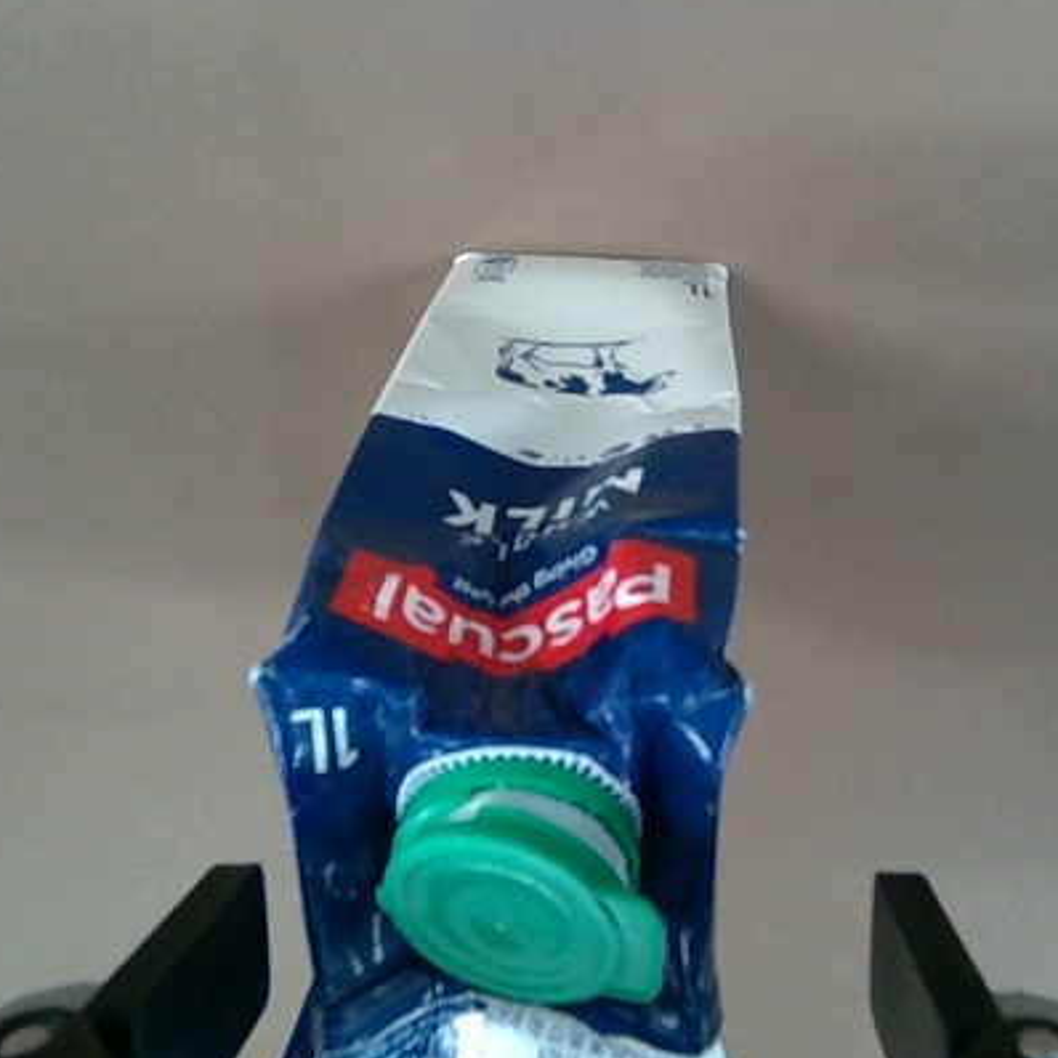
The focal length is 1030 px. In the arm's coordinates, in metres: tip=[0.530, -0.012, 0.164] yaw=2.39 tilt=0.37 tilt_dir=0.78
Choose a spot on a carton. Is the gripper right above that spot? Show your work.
Carton: at (525, 756)
Spot straight below the gripper: (579, 896)
Gap right in the picture ≈ -0.003 m
Gap up in the picture ≈ 0.049 m
Picture right, in the arm's axes = (cos(yaw), sin(yaw)) = (cos(2.39), sin(2.39)) = (-0.731, 0.683)
Picture up, in the arm's axes = (-sin(yaw), cos(yaw)) = (-0.683, -0.731)
Move = gap right × picture right + gap up × picture up = -0.003 × (-0.731, 0.683) + 0.049 × (-0.683, -0.731) = (-0.031, -0.038) m
Goal = tip + move = (0.530, -0.012) + (-0.031, -0.038) = (0.499, -0.050) m
Length of the move = √((-0.031)² + (-0.038)²) = 0.049 m
Lined up (within 0.02 m)? 0.049 ≥ 0.02, so no
